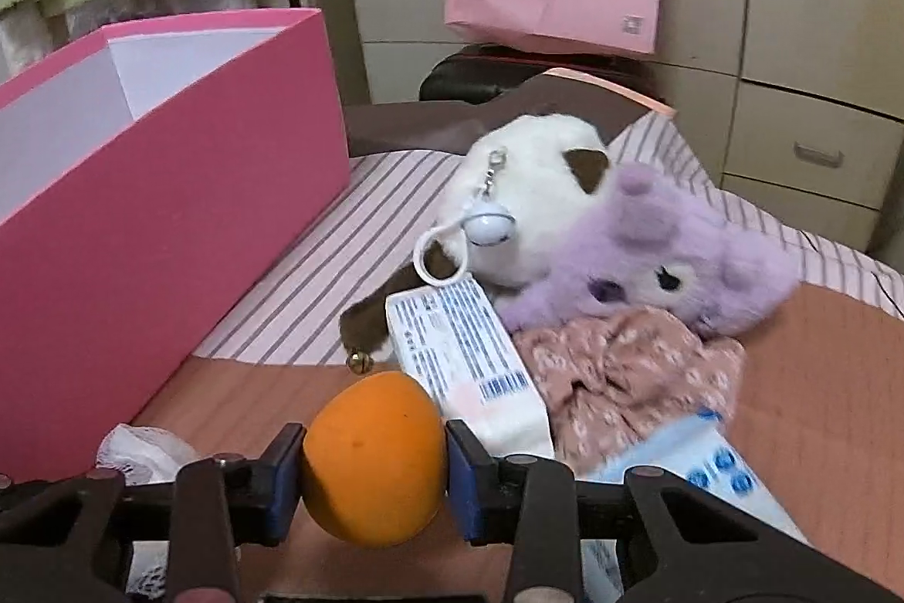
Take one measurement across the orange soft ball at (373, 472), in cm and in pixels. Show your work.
True size ≈ 4.2 cm
Edges: (371, 373), (376, 548)
Apparent size = √((376 - 371)² + (548 - 373)²) = 175 px
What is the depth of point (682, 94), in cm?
81.4
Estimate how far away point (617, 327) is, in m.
0.182
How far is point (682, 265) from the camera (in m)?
0.172
